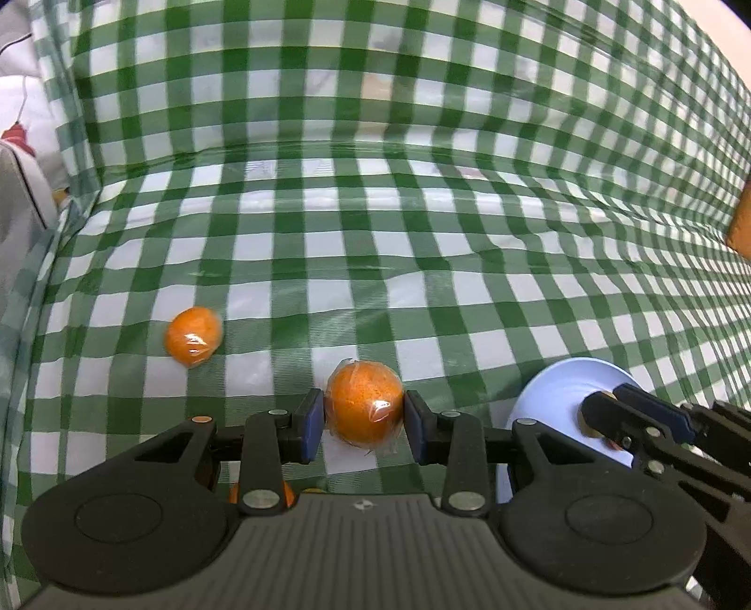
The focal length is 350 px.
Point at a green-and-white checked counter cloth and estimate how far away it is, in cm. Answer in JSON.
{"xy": [423, 263], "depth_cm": 29.5}
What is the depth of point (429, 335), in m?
0.256
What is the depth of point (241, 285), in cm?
25.2
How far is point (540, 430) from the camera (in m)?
0.086
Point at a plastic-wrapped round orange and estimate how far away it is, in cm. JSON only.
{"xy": [364, 402], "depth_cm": 13.0}
